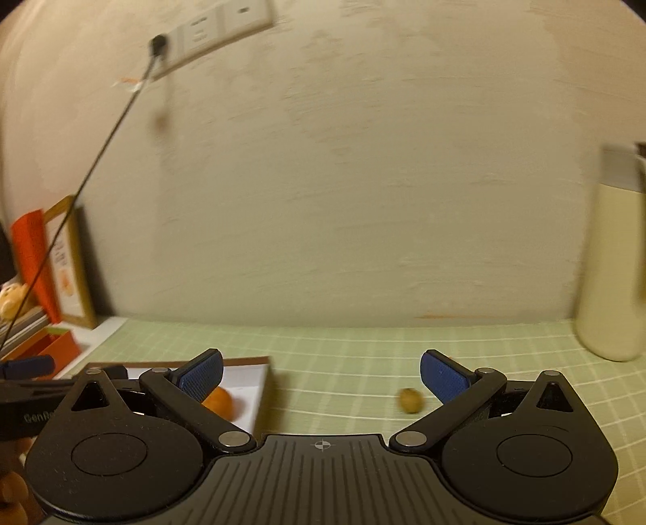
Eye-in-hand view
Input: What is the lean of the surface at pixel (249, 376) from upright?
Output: 4°
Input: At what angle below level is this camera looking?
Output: 19°
